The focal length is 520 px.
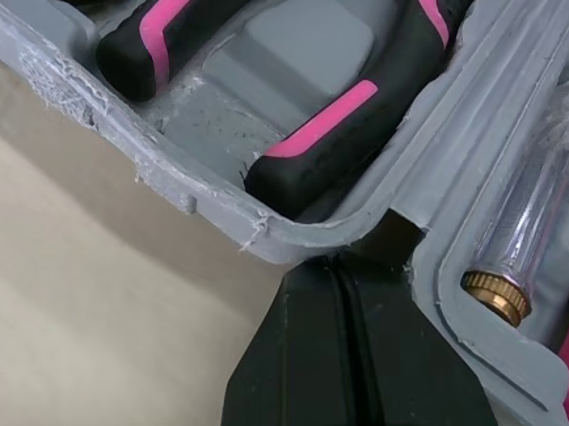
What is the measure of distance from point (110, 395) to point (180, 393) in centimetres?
1.1

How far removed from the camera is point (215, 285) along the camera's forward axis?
9.7 centimetres

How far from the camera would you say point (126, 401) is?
85 mm

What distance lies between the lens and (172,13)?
0.319 ft

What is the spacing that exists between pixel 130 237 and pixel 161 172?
0.019m

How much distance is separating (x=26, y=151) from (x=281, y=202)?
0.169 feet

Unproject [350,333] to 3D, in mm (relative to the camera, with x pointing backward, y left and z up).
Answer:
(-73, -9, -17)

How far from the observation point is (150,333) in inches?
3.59

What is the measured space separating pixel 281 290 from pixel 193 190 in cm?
2.2

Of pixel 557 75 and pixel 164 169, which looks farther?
pixel 557 75

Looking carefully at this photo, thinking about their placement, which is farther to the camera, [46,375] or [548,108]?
[548,108]

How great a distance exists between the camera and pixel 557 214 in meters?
0.107

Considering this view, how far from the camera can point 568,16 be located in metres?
0.127

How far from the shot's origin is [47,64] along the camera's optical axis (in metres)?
0.086

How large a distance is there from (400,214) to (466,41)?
2.06 inches

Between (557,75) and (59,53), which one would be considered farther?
(557,75)

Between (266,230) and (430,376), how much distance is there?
3.3 centimetres

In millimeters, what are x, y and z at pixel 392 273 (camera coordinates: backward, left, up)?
(-84, -17, -10)

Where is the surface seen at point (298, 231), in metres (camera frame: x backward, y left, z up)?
(-0.082, -0.002, -0.003)

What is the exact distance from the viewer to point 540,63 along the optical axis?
11.6 centimetres

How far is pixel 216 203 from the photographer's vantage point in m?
0.083
